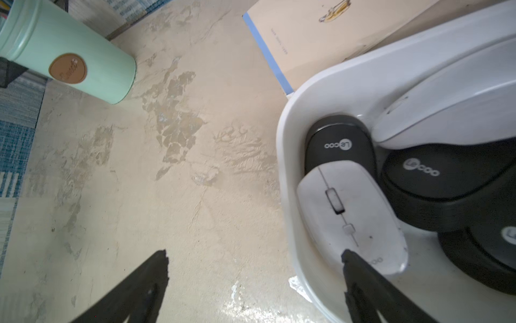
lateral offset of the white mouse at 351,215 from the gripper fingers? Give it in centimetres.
Right 6.7 cm.
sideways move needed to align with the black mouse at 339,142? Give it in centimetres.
Right 7.2 cm.
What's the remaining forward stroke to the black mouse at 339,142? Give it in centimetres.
8.5 cm.
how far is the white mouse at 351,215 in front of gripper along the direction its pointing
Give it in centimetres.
3.5 cm.
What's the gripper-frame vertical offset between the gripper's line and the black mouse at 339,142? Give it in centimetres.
Up 3.1 cm.
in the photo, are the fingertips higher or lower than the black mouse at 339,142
Lower.
